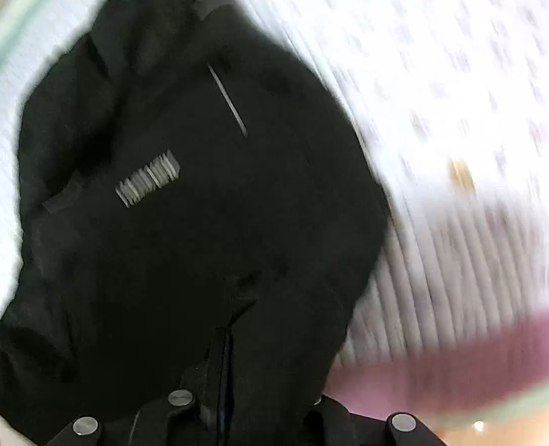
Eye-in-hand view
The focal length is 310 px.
Question: How far from the camera would you say pixel <178, 436> is?
Answer: approximately 5.9 cm

Question: which one closer to camera, pixel <70, 152> or pixel <225, 231>?
Answer: pixel <225, 231>

Question: How far does pixel <369, 121> lie from the point of view of this shot?
Answer: approximately 19.4 cm

Question: In this picture, how far from the camera is pixel <2, 74>?
Answer: approximately 65.8 cm

Question: Seen from the camera, which is farther off, pixel <257, 163> or pixel <34, 213>?
Answer: pixel <34, 213>

Question: Can you measure pixel <178, 436> to pixel <34, 213>?
Answer: approximately 44.1 cm

Question: What is the Euclidean distance between pixel <369, 121> and pixel <70, 152>?
Answer: approximately 31.1 cm

